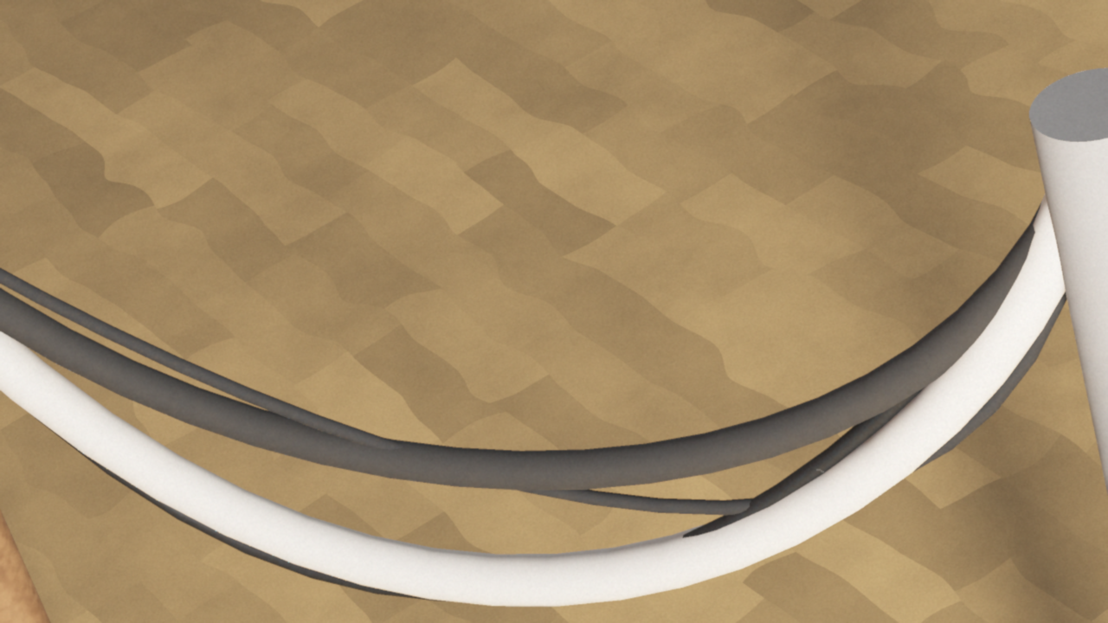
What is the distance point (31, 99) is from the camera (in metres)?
1.569

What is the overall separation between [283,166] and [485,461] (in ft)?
2.258

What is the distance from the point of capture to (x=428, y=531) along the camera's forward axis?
1.241 m

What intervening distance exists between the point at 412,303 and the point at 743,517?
0.596 meters

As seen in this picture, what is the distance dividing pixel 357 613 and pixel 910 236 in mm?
262

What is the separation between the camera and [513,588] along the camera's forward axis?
2.660 feet

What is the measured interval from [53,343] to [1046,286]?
24.8cm

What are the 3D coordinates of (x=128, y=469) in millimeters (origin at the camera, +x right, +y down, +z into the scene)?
(-102, 38, 833)

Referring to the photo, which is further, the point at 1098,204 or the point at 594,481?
the point at 594,481

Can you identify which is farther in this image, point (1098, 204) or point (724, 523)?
point (724, 523)

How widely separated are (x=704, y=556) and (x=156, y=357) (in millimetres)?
137

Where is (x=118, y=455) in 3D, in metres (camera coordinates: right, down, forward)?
(-0.104, 0.034, 0.832)

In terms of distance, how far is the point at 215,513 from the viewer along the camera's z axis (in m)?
0.832

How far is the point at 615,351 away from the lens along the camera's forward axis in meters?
1.300

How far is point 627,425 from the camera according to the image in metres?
1.262

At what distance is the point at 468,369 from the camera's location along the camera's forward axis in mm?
1315

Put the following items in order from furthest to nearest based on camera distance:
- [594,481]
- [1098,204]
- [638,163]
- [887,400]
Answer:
[638,163] > [594,481] > [887,400] > [1098,204]

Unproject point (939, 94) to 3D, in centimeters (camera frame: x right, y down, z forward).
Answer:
(15.3, -8.6, 138.5)

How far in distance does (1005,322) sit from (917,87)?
0.695 meters

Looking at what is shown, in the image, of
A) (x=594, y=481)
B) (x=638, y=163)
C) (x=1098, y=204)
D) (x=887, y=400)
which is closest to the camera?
(x=1098, y=204)

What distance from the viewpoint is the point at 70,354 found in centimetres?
81.8

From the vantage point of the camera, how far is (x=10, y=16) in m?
1.637
